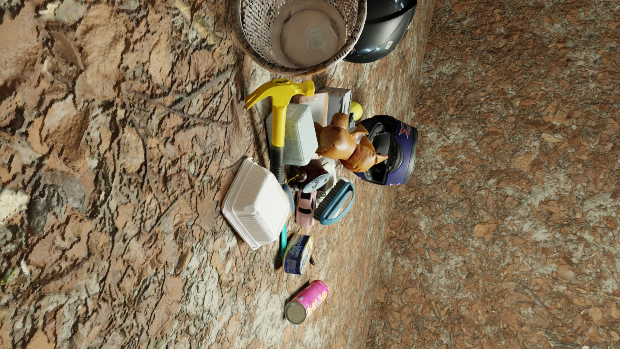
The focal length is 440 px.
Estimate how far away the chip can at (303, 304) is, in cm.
134.3
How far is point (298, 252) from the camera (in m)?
1.161
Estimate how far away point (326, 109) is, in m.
1.129
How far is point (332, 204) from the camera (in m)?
1.173
